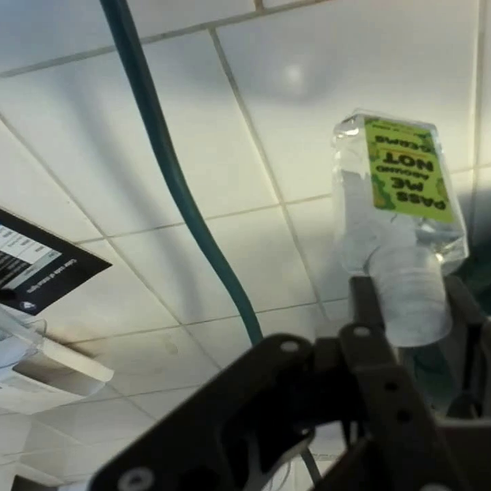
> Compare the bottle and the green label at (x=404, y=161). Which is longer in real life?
The bottle.
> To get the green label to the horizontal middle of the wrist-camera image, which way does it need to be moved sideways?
Left.
